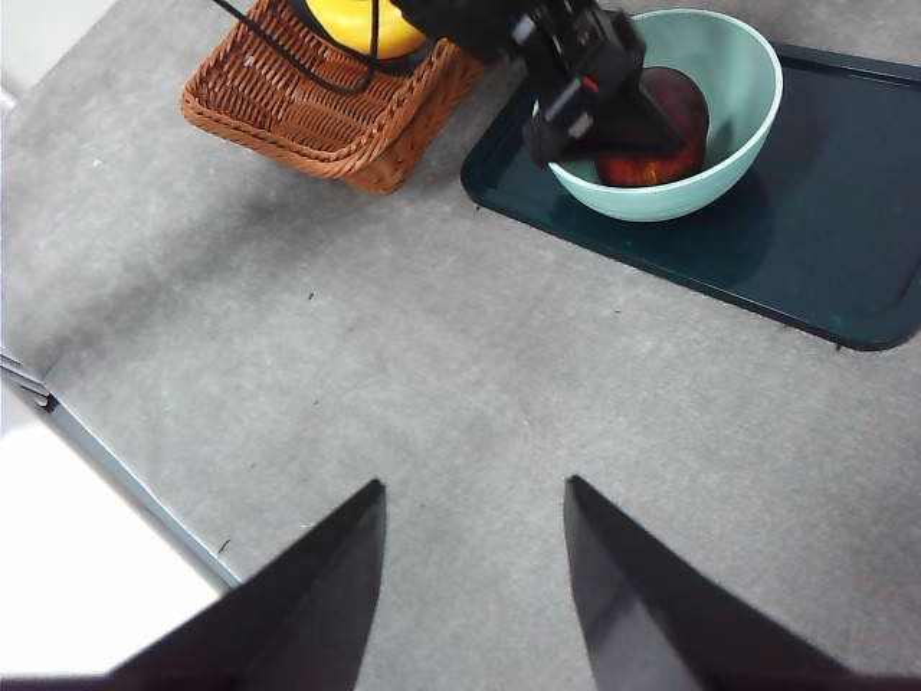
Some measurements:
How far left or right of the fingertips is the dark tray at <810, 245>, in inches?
right: 6.6 in
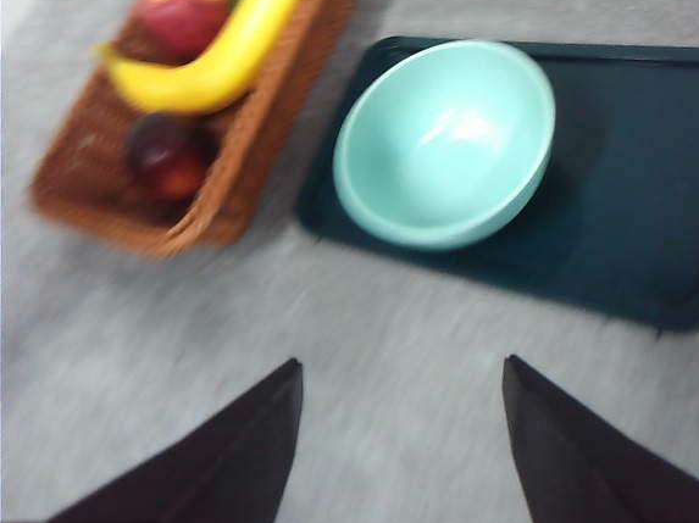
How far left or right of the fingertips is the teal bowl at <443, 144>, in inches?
right: 1.1 in
